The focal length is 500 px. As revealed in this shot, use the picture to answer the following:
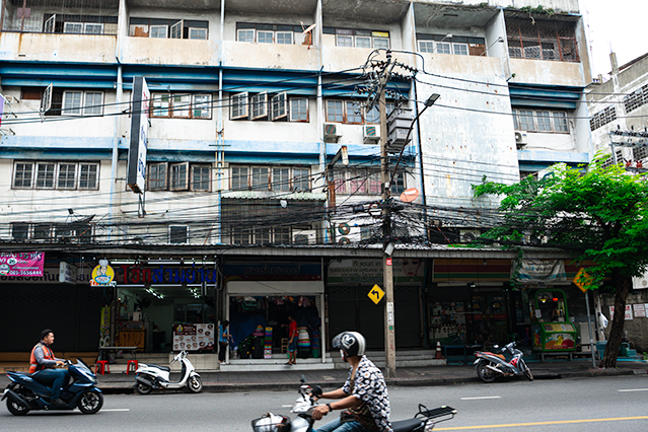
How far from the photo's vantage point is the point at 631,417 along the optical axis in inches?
337

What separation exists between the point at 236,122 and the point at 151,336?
9.18 m

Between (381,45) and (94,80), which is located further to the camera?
(381,45)

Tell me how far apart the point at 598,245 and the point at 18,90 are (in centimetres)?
2248

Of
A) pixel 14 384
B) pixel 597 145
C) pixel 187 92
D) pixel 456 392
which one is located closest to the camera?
pixel 14 384

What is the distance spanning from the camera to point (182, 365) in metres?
13.2

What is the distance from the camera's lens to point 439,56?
2321 cm

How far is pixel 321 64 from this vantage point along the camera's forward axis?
21.3m

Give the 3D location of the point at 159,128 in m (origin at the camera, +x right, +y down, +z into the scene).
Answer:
(-6.66, -3.53, 19.56)

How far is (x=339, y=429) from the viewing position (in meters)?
4.15

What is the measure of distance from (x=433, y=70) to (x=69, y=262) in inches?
674

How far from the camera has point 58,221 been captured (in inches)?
710

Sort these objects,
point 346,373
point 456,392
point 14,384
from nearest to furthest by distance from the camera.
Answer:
point 14,384, point 456,392, point 346,373

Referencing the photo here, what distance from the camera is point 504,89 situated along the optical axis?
76.8ft

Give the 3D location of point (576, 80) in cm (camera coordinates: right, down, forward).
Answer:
(1129, -609, 2417)

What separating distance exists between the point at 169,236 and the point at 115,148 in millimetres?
4152

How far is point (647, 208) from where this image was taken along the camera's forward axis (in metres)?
16.4

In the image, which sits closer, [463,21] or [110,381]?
[110,381]

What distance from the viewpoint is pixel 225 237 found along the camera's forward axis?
61.2 ft

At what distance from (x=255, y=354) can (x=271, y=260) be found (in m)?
3.60

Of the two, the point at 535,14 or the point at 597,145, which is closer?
the point at 535,14

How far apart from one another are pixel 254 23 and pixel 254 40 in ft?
2.68

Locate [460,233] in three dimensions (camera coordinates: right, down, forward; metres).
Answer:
(5.42, 0.75, 20.71)
